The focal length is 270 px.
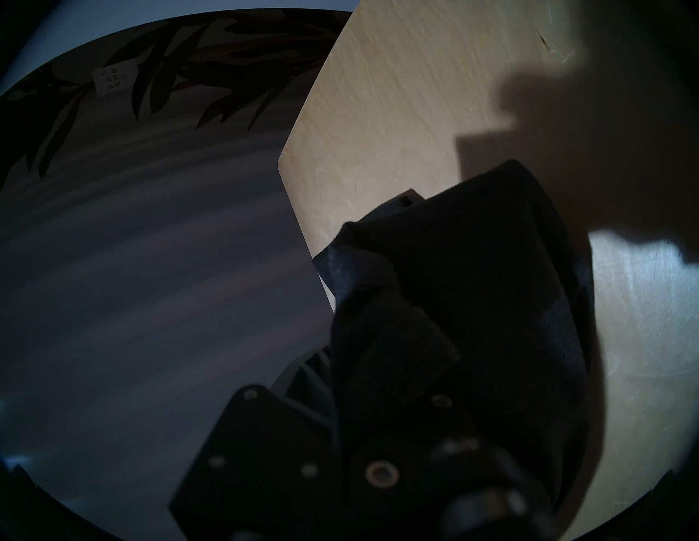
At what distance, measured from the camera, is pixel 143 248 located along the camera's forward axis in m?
0.761

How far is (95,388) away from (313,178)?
92.7cm

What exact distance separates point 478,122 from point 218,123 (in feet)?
3.304

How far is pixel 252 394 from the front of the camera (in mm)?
76

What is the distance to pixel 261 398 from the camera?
0.074 meters

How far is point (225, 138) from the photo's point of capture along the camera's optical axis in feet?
2.920

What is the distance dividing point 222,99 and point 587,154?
0.982 m

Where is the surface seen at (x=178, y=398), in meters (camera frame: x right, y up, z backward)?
(-0.528, -0.410, -0.763)

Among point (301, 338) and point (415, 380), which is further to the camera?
point (301, 338)

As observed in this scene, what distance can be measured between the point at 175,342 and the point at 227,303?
7.83 inches

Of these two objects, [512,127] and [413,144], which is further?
[413,144]

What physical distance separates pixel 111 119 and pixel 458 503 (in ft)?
3.963

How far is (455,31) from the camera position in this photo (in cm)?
12.8

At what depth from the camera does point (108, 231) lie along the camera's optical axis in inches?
28.30

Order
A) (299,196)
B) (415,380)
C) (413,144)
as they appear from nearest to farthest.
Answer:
(415,380)
(413,144)
(299,196)

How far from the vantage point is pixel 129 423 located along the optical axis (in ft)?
2.264

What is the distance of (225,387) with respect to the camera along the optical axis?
0.827 meters

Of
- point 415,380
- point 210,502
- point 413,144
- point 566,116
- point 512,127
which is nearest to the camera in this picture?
point 210,502

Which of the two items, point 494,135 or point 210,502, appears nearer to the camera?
point 210,502

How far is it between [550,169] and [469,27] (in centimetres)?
9.0

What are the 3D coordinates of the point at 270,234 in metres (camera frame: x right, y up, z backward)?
(-0.265, 0.120, -0.929)

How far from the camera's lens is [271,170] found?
3.115 ft

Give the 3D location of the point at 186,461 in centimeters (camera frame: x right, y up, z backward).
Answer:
(-52.4, -63.7, -75.0)
